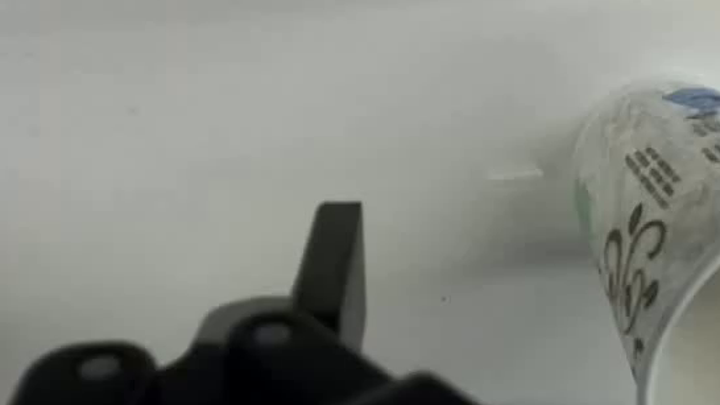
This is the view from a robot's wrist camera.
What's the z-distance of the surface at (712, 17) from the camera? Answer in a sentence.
The depth of the surface at (712, 17) is 28.9 cm.
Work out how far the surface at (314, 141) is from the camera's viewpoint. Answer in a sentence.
The surface at (314, 141) appears at a camera distance of 30.0 cm.
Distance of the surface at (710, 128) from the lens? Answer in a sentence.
The z-distance from the camera to the surface at (710, 128) is 24.5 cm.
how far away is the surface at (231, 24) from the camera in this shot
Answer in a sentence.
The estimated depth of the surface at (231, 24) from the camera is 28.2 cm.
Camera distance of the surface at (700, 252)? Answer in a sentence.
From the lens, the surface at (700, 252) is about 20.2 cm away.
